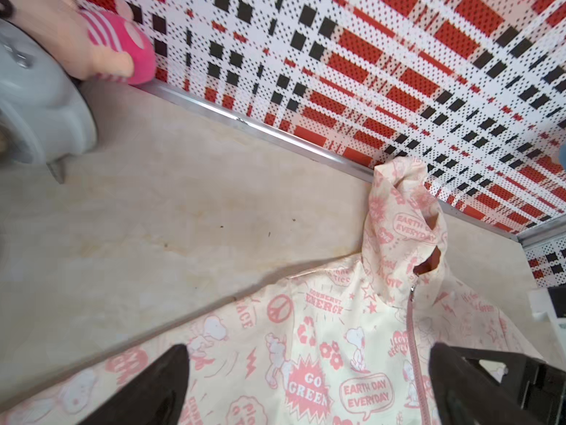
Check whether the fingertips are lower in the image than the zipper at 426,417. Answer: no
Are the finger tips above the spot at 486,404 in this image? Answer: yes
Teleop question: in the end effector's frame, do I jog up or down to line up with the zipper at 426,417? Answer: down
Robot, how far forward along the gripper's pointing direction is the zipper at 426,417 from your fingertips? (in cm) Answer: ~11.5 centimeters
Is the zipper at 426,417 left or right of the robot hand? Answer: right
